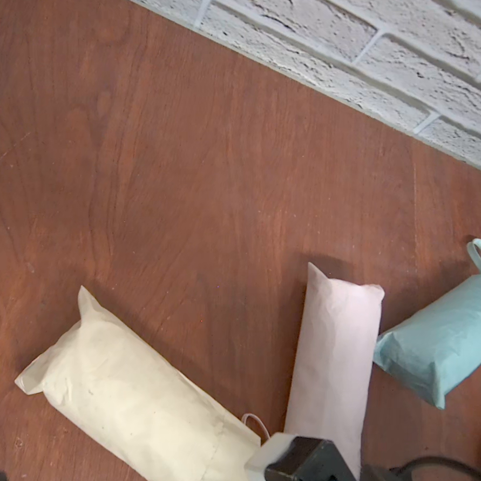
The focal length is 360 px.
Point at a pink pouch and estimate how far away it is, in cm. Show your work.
Pixel: (342, 307)
Opposite edges: (294, 365), (370, 375)
Size in pixels = √((370 − 294)² + (375 − 365)²) = 77 px
Real size ≈ 6.1 cm
Distance from the camera = focal length × real size / size in pixels = 360 × 6.1 / 77 = 28.5 cm
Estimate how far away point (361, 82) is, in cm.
44.1
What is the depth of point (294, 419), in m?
0.295
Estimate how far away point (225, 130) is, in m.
0.368
